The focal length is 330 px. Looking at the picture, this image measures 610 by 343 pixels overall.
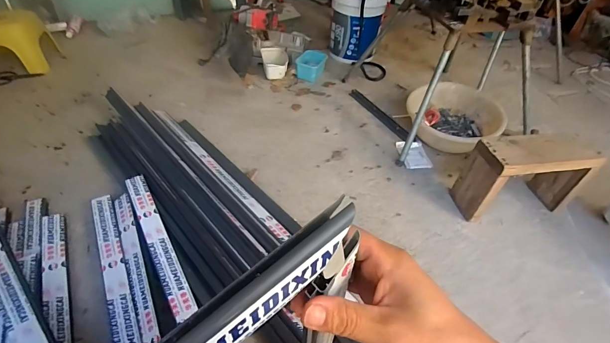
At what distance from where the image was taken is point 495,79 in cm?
205.8

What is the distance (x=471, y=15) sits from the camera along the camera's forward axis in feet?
3.735

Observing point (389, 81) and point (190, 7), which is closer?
point (389, 81)

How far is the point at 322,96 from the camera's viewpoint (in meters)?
1.595

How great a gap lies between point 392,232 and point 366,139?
0.463m

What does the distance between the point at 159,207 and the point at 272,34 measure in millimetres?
1163

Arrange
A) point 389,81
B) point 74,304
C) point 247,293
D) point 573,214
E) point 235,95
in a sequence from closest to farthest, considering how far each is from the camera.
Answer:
point 247,293 → point 74,304 → point 573,214 → point 235,95 → point 389,81

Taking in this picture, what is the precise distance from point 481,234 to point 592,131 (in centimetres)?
113.3

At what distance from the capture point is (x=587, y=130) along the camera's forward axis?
1.694m

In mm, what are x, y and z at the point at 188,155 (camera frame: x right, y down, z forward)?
(-392, -55, 1125)

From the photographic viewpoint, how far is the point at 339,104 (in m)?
1.557

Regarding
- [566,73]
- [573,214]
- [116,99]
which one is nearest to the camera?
[573,214]

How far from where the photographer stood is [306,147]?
1355 millimetres

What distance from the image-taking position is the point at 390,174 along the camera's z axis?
1.256m

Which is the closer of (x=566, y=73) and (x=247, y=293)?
(x=247, y=293)

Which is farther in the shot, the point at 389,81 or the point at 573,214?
the point at 389,81

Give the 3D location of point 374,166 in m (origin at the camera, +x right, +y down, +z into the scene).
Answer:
(0.267, -0.021, 1.285)

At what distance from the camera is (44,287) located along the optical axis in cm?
83.4

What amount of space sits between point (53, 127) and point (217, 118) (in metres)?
0.635

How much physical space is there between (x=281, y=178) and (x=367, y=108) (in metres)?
0.594

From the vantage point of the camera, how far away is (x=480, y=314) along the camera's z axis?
92.0 centimetres

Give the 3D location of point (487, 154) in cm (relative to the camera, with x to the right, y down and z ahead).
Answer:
(54.7, -5.2, 100.7)

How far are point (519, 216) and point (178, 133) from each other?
1.231 meters
